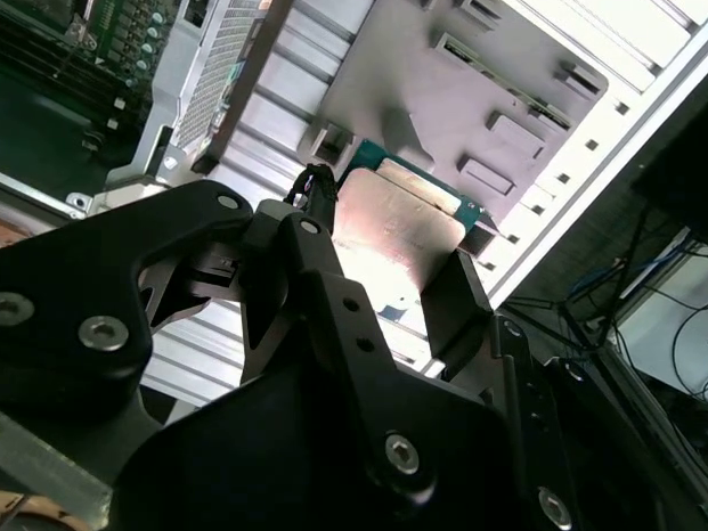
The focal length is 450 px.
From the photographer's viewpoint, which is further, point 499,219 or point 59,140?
point 499,219

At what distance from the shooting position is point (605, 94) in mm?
411

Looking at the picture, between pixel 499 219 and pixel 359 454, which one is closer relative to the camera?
pixel 359 454

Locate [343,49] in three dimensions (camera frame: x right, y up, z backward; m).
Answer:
(-0.009, 0.191, -0.395)

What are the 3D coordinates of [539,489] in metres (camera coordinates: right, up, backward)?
(0.030, -0.036, -0.072)

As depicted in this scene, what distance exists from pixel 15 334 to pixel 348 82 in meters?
0.388

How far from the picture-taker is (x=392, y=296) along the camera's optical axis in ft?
0.518

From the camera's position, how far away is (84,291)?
0.230 ft

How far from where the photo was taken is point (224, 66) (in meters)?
0.324

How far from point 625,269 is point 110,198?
1.358 m

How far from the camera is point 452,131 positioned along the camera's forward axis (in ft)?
1.387

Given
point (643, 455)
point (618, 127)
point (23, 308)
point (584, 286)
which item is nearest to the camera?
point (23, 308)

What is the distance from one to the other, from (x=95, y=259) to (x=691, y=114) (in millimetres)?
1543

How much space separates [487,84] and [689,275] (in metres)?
1.264

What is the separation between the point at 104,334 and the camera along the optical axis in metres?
0.066

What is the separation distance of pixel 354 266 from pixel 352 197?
0.024 meters

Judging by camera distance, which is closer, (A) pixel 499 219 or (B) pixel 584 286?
(A) pixel 499 219

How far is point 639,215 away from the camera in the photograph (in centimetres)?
136.7

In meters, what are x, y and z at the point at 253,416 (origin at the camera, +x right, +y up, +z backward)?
(-0.015, -0.023, -0.068)

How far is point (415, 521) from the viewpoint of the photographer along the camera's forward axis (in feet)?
0.205

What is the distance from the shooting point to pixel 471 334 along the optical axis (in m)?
0.132

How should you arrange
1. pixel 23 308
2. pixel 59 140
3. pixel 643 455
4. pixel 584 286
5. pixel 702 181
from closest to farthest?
1. pixel 23 308
2. pixel 643 455
3. pixel 59 140
4. pixel 702 181
5. pixel 584 286

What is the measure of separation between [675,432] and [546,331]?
0.395 m
